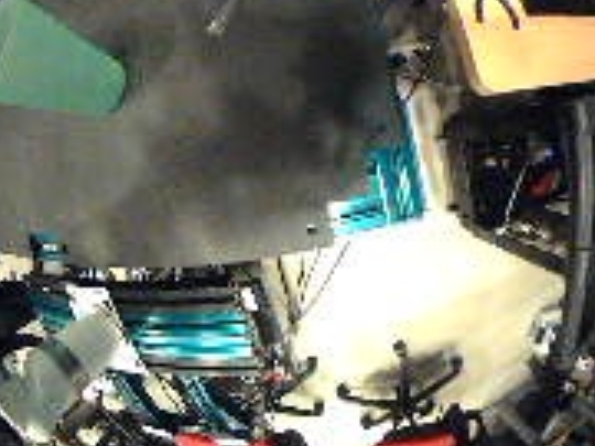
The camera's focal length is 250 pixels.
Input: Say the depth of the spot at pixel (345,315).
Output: 142.5 cm
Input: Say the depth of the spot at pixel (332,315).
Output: 142.7 cm
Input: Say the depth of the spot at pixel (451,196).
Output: 124.6 cm
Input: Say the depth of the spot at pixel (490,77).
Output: 23.9 cm
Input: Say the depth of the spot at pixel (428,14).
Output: 71.2 cm
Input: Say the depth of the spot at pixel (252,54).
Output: 23.4 cm
